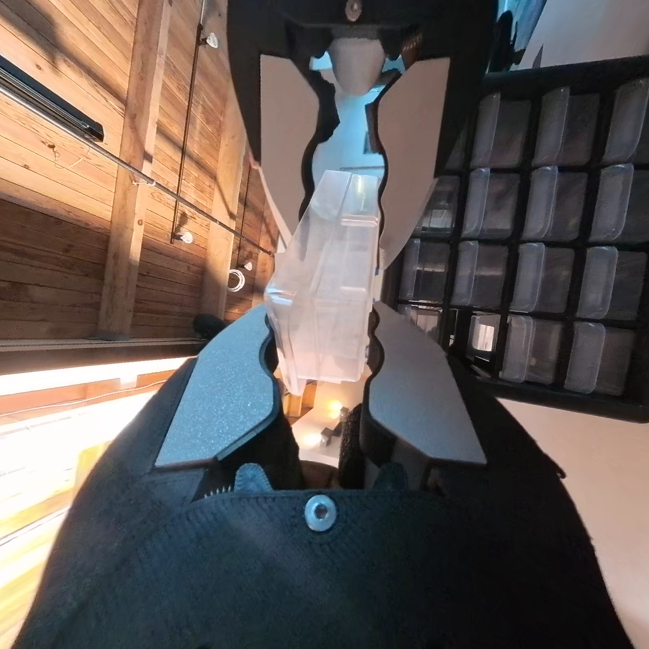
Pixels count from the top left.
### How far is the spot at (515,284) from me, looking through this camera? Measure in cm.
Around 23.5 centimeters.

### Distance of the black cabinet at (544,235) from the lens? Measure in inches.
Somewhere near 8.8 inches.

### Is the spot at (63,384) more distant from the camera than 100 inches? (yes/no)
No

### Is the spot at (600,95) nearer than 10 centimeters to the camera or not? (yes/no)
No

